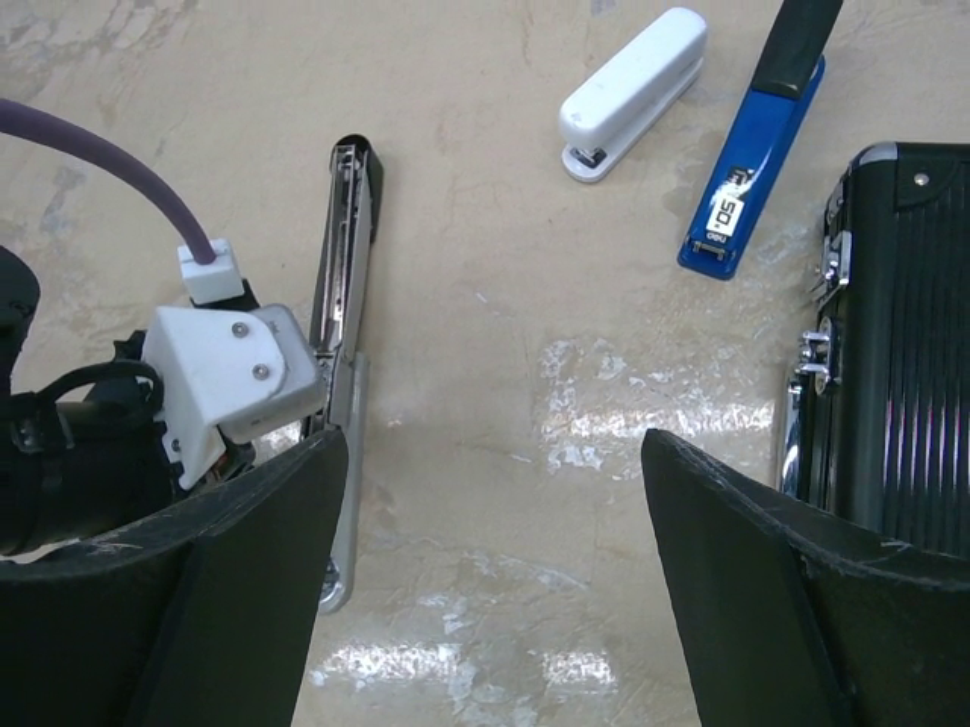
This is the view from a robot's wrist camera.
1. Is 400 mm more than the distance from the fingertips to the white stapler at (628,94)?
Yes
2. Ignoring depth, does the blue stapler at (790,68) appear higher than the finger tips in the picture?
Yes
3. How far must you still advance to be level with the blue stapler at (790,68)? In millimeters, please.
Around 220 mm
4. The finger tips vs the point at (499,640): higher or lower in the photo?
Higher
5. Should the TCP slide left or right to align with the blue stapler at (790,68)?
Right
